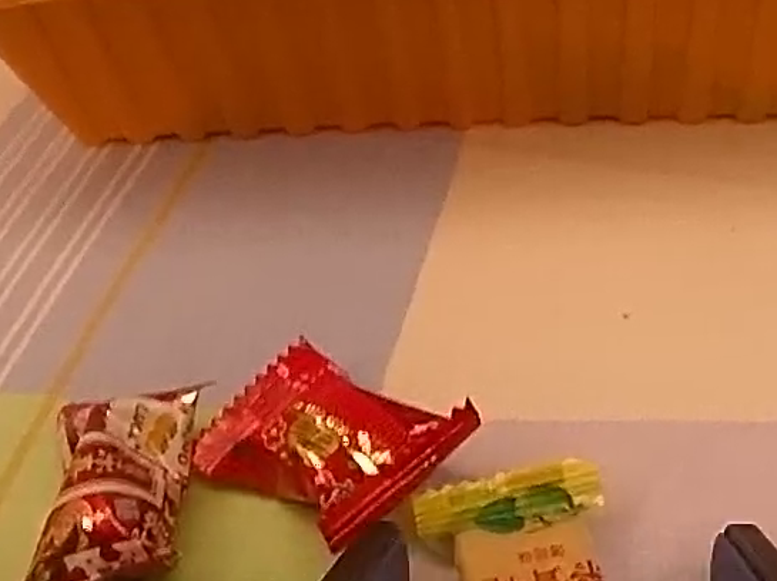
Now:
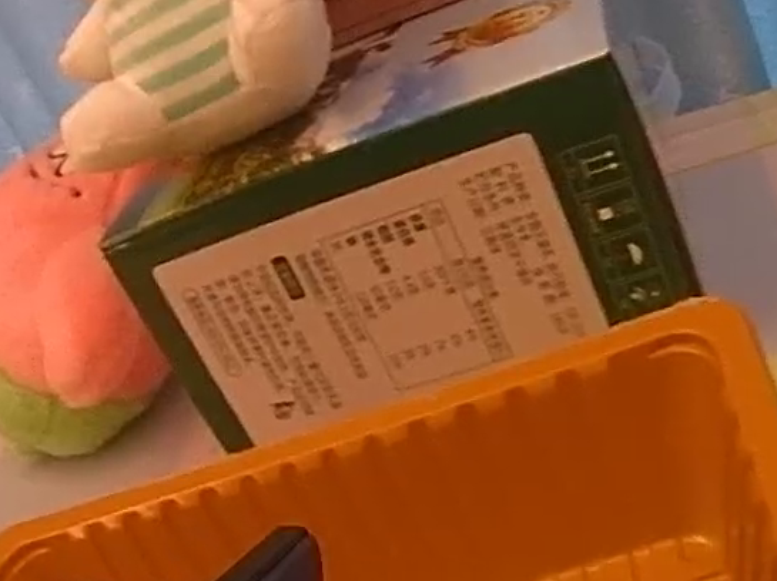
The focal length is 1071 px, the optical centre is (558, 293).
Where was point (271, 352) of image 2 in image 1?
out of view
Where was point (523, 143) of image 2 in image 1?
out of view
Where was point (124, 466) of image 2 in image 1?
out of view
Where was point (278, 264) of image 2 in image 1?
out of view
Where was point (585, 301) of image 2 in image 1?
out of view
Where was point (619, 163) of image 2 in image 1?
out of view
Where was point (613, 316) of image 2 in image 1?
out of view
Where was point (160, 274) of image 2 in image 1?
out of view
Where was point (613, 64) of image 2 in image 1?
out of view
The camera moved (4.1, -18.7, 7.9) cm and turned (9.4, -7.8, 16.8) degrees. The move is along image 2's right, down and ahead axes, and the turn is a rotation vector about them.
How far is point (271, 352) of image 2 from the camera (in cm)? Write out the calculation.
Same point in image 1: out of view, so can't triangulate
Estimated depth ~ 39.3 cm
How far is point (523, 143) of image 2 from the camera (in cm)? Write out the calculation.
Same point in image 1: out of view, so can't triangulate
Estimated depth ~ 35.2 cm
